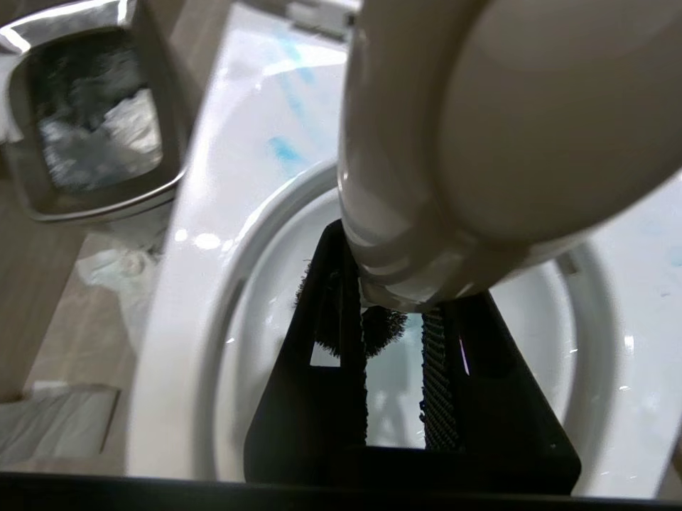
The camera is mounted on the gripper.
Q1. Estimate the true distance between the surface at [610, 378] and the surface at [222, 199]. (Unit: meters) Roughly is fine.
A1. The distance is about 0.30 meters.

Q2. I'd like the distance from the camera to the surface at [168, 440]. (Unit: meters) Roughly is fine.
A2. I'd say 0.30 meters.

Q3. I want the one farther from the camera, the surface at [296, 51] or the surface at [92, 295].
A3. The surface at [92, 295], I'd say.

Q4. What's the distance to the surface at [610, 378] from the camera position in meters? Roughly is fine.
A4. It's roughly 0.32 meters from the lens.

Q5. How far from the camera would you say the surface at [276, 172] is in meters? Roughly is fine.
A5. Approximately 0.32 meters.

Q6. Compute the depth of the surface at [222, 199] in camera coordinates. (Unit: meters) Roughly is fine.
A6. The depth is 0.32 meters.

